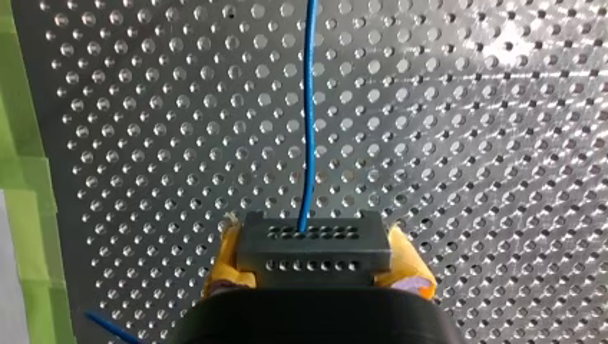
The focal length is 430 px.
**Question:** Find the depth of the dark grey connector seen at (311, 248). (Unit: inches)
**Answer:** 4.6in or so.

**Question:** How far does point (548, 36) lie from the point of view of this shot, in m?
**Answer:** Somewhere near 0.294m.

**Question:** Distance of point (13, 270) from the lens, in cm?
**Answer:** 36.8cm, roughly.

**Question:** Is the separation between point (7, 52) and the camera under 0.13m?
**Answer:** No.

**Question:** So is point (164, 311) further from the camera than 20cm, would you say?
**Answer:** Yes.

